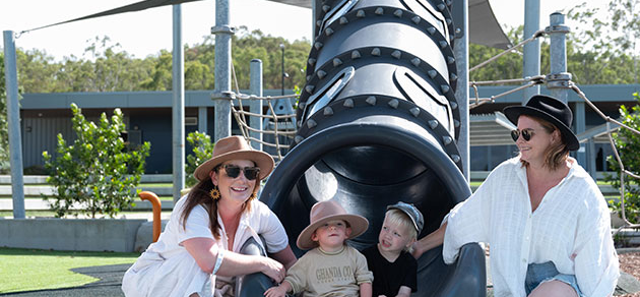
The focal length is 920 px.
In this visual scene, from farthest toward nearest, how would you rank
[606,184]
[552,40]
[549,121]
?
[606,184] > [552,40] > [549,121]

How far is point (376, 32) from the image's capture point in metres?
6.24

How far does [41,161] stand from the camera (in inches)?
1621

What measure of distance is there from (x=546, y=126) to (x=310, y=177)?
2.29m

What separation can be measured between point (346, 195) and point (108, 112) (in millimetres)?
34117

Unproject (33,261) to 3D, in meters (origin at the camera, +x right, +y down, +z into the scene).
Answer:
(-4.10, 1.62, 13.22)

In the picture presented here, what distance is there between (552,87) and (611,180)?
34.2 feet

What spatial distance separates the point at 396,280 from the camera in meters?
4.94

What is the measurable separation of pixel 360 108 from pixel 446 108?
758 millimetres

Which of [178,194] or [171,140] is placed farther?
[171,140]

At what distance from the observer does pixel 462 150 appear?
284 inches

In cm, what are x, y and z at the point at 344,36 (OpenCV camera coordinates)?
(17, -78, 638)

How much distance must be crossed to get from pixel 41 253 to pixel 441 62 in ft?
34.0

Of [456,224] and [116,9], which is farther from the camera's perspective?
[116,9]

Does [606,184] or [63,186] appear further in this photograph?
[606,184]

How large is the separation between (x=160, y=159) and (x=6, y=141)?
25.6 feet

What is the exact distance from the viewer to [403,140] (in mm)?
4876

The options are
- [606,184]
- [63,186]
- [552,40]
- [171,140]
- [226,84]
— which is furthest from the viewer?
[171,140]

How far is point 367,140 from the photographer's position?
16.2 feet

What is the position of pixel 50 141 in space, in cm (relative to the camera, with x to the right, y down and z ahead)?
(-1184, -29, 4059)

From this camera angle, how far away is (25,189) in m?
30.0

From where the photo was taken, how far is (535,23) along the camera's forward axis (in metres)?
8.91

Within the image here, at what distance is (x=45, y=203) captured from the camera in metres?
25.7
